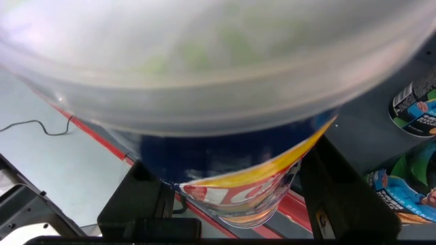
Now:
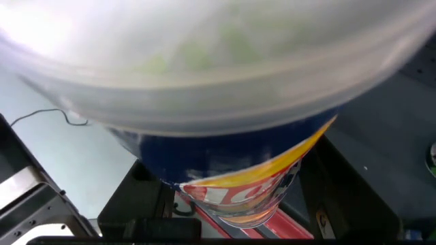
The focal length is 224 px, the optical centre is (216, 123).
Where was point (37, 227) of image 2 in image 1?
[18, 229]
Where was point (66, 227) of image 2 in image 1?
[49, 226]
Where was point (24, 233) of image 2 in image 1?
[4, 237]
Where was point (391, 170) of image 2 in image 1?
[357, 125]
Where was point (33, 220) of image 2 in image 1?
[13, 224]
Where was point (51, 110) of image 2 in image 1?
[28, 122]
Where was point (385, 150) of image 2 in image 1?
[351, 108]
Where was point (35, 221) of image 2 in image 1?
[14, 224]
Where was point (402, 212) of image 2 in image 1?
[369, 161]
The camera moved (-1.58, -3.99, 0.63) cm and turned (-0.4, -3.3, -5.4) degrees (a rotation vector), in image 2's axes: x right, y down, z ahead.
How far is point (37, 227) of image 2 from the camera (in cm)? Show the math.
Match in image 1: (18, 229)
Lens distortion: small
With the camera's turn undone = (18, 229) rotated by (0.4, 3.3, 5.4) degrees = (32, 205)
Disparity in y = 205 - 227 = -22 px
Pixels from centre = 205 - 123 = 82 px
Depth = (focal length * move down - pixels from centre * move ahead) / disparity = (224 * (-3.99) - 82 * 0.63) / (-22) = (-893.76 - 51.66) / (-22) = -945.42 / (-22) = 43.0 cm
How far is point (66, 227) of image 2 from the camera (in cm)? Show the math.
Match in image 1: (49, 226)
Lens distortion: small
With the camera's turn undone = (49, 226) rotated by (0.4, 3.3, 5.4) degrees = (60, 205)
Disparity in y = 205 - 227 = -22 px
Pixels from centre = 205 - 123 = 82 px
Depth = (focal length * move down - pixels from centre * move ahead) / disparity = (224 * (-3.99) - 82 * 0.63) / (-22) = (-893.76 - 51.66) / (-22) = -945.42 / (-22) = 43.0 cm
